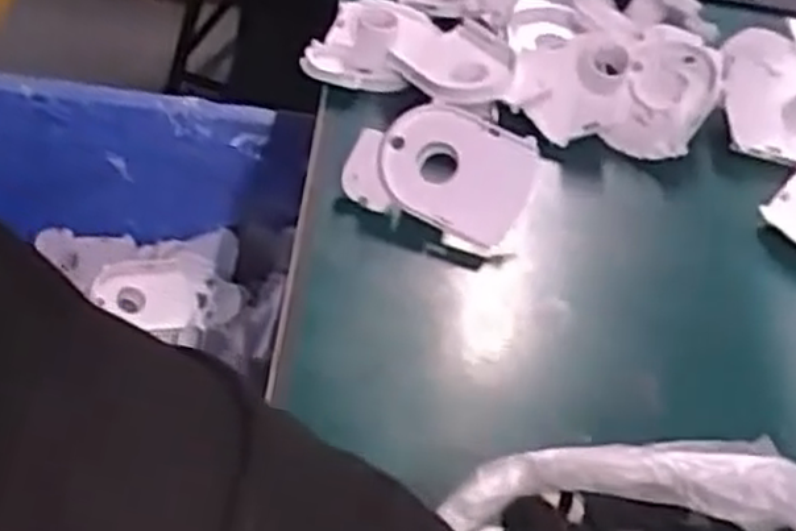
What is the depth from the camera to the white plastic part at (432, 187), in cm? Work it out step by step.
Edges: (360, 136), (527, 209)
Actual span parallel to the image plane ~ 10.5 cm
Apparent span = sqrt((527 - 360)**2 + (209 - 136)**2) = 182 px
Focal length ~ 980 px
Distance = focal length * actual span / apparent span = 980 * 10.5 / 182 = 56.5 cm
